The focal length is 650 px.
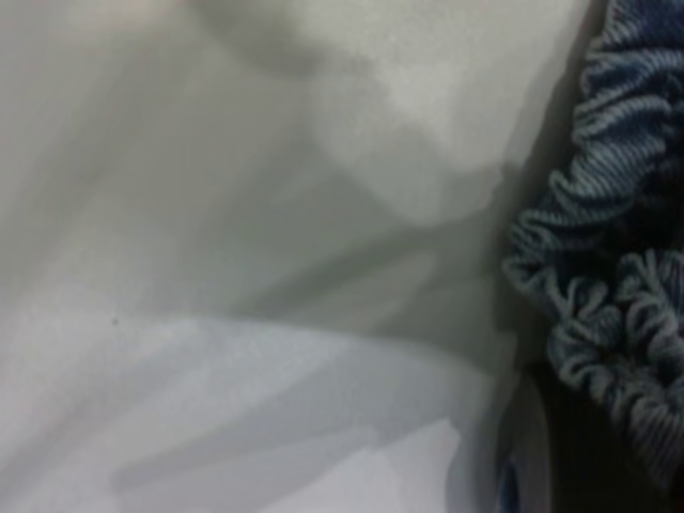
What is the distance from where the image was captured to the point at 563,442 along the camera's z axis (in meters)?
0.098

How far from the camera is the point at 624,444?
106 millimetres

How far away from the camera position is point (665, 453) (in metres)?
0.098

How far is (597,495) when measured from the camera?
85mm

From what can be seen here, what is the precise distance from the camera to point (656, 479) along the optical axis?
9.9 cm

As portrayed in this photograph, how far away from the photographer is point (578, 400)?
11.1 centimetres

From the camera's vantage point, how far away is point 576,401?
11.1cm
